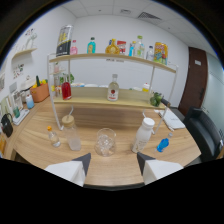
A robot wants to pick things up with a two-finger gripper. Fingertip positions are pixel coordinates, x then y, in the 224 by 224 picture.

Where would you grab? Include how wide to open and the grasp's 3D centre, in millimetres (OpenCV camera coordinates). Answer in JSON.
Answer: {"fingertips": [[46, 137], [57, 130]], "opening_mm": 58, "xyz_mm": [-229, 82, 266]}

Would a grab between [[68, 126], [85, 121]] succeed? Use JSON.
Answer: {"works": false, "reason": "finger_hits_object"}

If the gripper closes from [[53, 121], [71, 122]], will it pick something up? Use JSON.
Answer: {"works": false, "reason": "finger_hits_object"}

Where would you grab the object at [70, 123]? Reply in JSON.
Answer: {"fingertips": [[60, 129], [78, 124]]}

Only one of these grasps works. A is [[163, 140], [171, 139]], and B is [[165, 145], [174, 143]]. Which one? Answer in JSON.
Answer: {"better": "A", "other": "misses"}

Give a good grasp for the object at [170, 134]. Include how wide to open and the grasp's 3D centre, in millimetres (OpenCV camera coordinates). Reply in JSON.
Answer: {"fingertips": [[163, 137], [170, 142]], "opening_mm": 39, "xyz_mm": [227, 111, 295]}

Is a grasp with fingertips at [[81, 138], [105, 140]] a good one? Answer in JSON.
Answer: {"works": false, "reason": "blocked"}

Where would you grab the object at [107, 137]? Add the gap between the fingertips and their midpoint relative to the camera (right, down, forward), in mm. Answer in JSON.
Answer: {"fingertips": [[93, 140], [118, 142]], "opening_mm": 90, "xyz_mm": [-22, 104, 300]}

